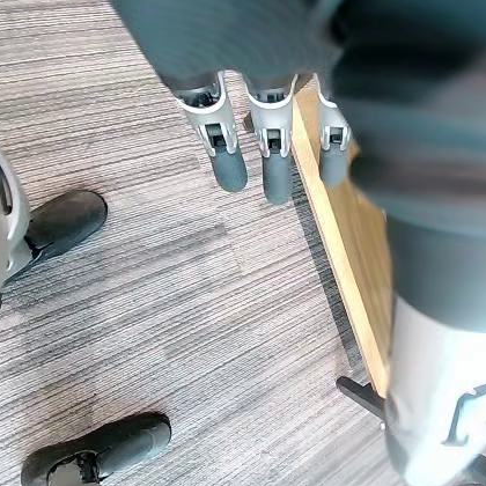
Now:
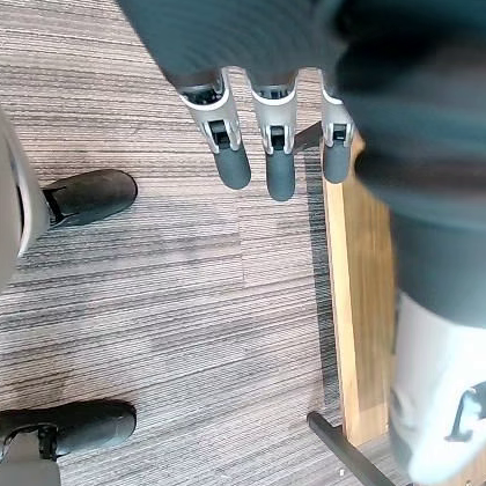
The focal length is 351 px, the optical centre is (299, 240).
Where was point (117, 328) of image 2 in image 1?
[127, 345]
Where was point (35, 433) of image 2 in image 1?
[74, 462]
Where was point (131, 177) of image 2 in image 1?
[97, 194]
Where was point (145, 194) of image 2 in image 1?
[116, 208]
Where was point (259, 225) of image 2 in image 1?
[241, 210]
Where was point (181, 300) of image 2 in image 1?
[182, 303]
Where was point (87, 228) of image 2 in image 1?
[68, 256]
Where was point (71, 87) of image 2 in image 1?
[11, 117]
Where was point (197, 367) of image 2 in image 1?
[216, 363]
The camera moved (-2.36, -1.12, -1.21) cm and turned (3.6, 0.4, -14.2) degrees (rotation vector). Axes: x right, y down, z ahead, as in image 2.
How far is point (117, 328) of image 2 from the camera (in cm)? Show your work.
Same point in image 1: (127, 345)
Lens distortion: small
With the camera's turn undone = (127, 345) rotated by (-3.6, -0.4, 14.2) degrees = (97, 323)
Parallax in x = 97 − 117 = -20 px
Pixels from centre = 97 − 299 = -202 px
Depth = (focal length × move right − pixels from centre × move ahead) ÷ parallax = (351 × (-2.36) − (-202) × (-1.21)) ÷ (-20) = (-828.36 − 244.42) ÷ (-20) = -1072.78 ÷ (-20) = 53.6 cm
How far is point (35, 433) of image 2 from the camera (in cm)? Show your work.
Same point in image 1: (74, 462)
Lens distortion: small
With the camera's turn undone = (74, 462) rotated by (-3.6, -0.4, 14.2) degrees = (9, 429)
Parallax in x = 9 − 35 = -26 px
Pixels from centre = 9 − 299 = -290 px
Depth = (focal length × move right − pixels from centre × move ahead) ÷ parallax = (351 × (-2.36) − (-290) × (-1.21)) ÷ (-26) = (-828.36 − 350.9) ÷ (-26) = -1179.26 ÷ (-26) = 45.4 cm
